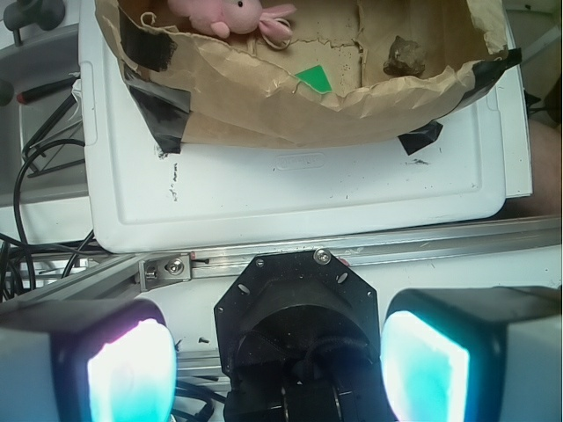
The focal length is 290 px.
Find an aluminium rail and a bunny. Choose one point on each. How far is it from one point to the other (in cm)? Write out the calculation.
Aluminium rail: at (230, 261), depth ≈ 30.1 cm
Bunny: at (230, 15), depth ≈ 25.2 cm
Gap in the image plane ≈ 22.8 cm
Depth gap = 30.1 − 25.2 = 4.9 cm
Total distance = √(gap in the image plane² + depth gap²) = √(22.8² + 4.9²) = 23.3 cm
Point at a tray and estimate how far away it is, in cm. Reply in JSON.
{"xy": [290, 189], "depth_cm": 28.7}
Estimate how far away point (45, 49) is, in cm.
31.4
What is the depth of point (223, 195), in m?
0.290
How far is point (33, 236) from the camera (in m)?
0.330
